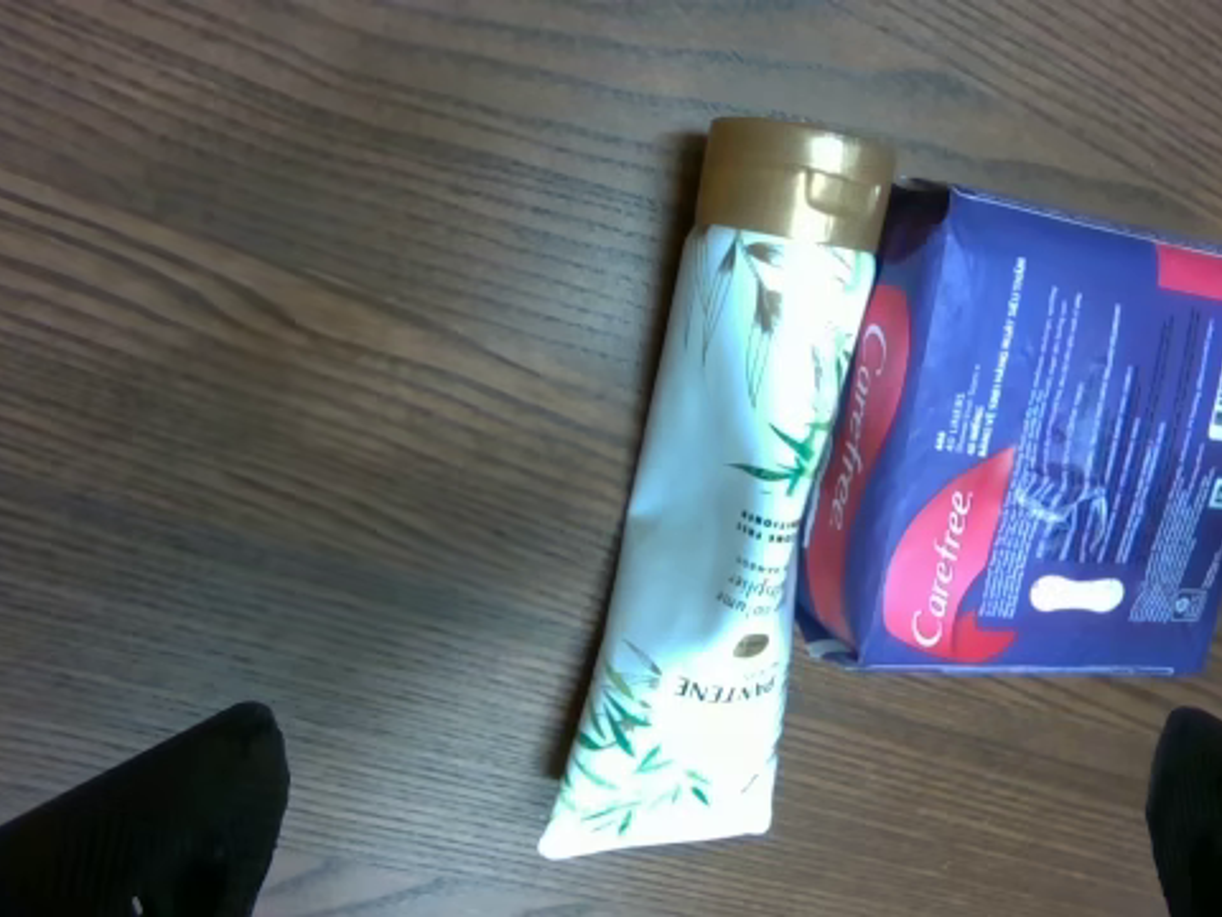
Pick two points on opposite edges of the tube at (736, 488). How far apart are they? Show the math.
Real size ~ 20.1 cm
Edges: (652, 845), (822, 131)
Apparent size = sqrt((822 - 652)**2 + (845 - 131)**2) = 734 px
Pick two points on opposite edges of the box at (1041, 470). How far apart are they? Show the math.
Real size ~ 11.7 cm
Edges: (998, 671), (1095, 223)
Apparent size = sqrt((1095 - 998)**2 + (671 - 223)**2) = 458 px
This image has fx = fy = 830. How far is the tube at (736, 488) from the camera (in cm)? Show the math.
Distance from the camera = focal length * real size / apparent size = 830 * 20.1 / 734 = 22.7 cm
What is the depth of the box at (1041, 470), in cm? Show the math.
Distance from the camera = focal length * real size / apparent size = 830 * 11.7 / 458 = 21.2 cm
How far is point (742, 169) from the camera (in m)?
0.190
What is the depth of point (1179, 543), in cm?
22.5
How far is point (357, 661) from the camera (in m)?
0.234
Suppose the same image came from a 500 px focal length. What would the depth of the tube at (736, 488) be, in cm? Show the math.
Distance from the camera = focal length * real size / apparent size = 500 * 20.1 / 734 = 13.7 cm
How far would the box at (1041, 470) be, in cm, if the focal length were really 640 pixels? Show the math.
Distance from the camera = focal length * real size / apparent size = 640 * 11.7 / 458 = 16.3 cm
